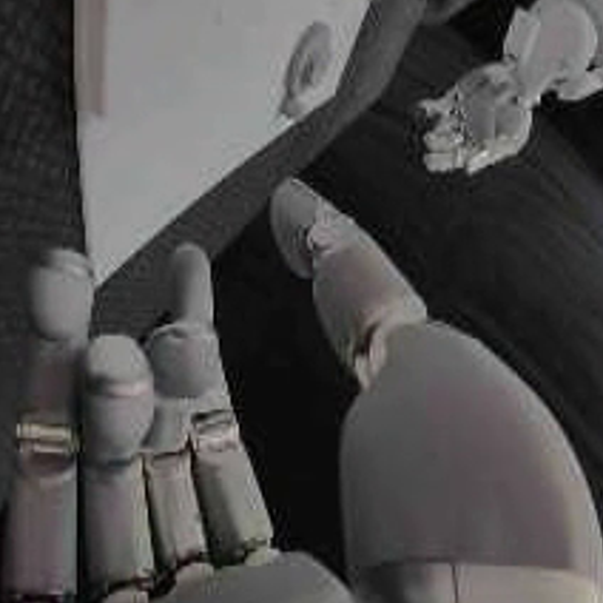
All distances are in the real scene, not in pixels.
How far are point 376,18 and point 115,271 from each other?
44.0 centimetres

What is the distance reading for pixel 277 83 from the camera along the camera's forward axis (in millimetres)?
328

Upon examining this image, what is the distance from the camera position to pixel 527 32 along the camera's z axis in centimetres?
36.4

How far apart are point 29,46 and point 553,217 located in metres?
2.038

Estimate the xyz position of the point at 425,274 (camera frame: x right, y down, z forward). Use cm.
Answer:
(39.3, -7.1, 117.9)

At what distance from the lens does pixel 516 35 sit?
0.374 meters

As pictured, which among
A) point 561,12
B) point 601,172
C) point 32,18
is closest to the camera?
point 32,18

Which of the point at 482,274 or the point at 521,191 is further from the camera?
the point at 521,191

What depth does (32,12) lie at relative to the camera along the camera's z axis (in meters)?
0.108

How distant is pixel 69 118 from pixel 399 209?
1234 mm

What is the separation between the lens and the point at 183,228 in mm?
334

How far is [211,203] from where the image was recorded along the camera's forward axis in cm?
36.5

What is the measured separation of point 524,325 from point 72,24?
4.579 ft

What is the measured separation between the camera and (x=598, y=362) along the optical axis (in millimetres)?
1254

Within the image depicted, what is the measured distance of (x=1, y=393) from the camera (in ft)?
0.641

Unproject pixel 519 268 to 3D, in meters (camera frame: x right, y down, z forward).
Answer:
(0.839, -0.111, 1.344)

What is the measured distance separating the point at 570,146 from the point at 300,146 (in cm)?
249.2

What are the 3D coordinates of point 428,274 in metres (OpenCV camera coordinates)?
(0.403, -0.072, 1.183)

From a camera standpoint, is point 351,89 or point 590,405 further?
point 590,405

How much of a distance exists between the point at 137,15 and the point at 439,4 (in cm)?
143.1

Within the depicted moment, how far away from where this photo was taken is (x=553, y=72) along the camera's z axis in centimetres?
37.3

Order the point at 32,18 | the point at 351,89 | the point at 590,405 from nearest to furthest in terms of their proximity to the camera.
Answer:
the point at 32,18 → the point at 351,89 → the point at 590,405
